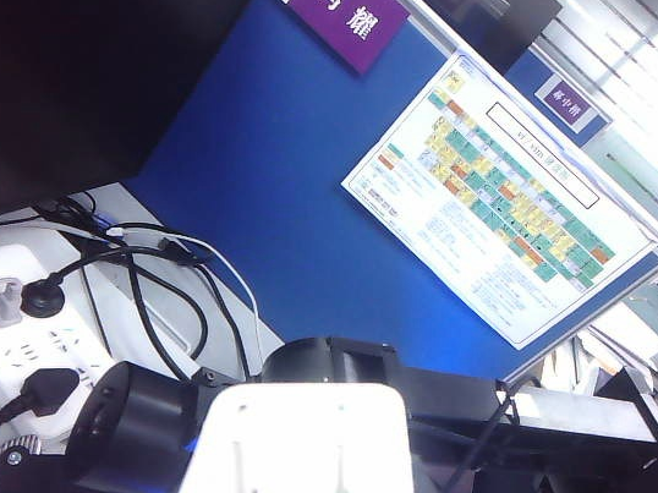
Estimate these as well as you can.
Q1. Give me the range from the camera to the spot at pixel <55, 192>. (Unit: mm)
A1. 462 mm

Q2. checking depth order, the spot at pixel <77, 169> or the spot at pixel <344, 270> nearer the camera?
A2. the spot at pixel <77, 169>

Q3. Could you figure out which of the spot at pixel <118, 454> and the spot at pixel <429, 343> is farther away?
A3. the spot at pixel <429, 343>

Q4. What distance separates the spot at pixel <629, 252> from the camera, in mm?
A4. 580 mm

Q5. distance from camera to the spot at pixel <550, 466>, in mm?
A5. 331 mm

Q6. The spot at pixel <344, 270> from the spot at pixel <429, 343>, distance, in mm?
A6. 144 mm

